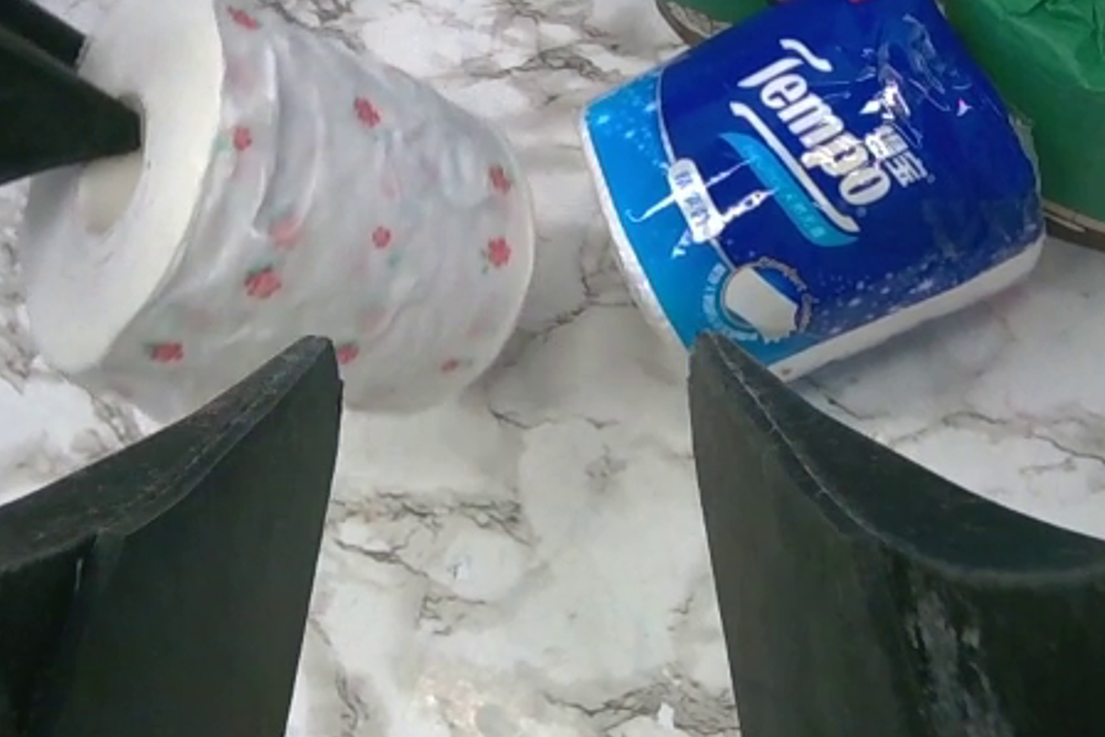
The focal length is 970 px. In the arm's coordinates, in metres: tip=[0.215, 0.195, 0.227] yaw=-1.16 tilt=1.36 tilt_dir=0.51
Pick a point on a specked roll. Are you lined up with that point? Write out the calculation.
Specked roll: at (309, 203)
Spot straight below the gripper: (810, 547)
Offset right in the picture ~ -0.080 m
Offset up in the picture ~ 0.067 m
Picture right, in the arm's axes = (cos(yaw), sin(yaw)) = (cos(-1.16), sin(-1.16)) = (0.399, -0.917)
Picture up, in the arm's axes = (-sin(yaw), cos(yaw)) = (0.917, 0.399)
Move = offset right * picture right + offset up * picture up = -0.080 * (0.399, -0.917) + 0.067 * (0.917, 0.399) = (0.030, 0.100) m
Goal = tip + move = (0.215, 0.195) + (0.030, 0.100) = (0.245, 0.295) m
Length of the move = sqrt(0.030**2 + 0.100**2) = 0.104 m
Lined up (within 0.02 m)? 0.104 >= 0.02, so no
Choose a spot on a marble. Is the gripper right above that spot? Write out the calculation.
Marble: at (506, 550)
Spot straight below the gripper: (810, 547)
Offset right in the picture ~ -0.114 m
Offset up in the picture ~ 0.007 m
Picture right, in the arm's axes = (cos(yaw), sin(yaw)) = (cos(-1.16), sin(-1.16)) = (0.399, -0.917)
Picture up, in the arm's axes = (-sin(yaw), cos(yaw)) = (0.917, 0.399)
Move = offset right * picture right + offset up * picture up = -0.114 * (0.399, -0.917) + 0.007 * (0.917, 0.399) = (-0.039, 0.107) m
Goal = tip + move = (0.215, 0.195) + (-0.039, 0.107) = (0.176, 0.302) m
Length of the move = sqrt((-0.039)**2 + 0.107**2) = 0.114 m
Lined up (within 0.02 m)? 0.114 >= 0.02, so no
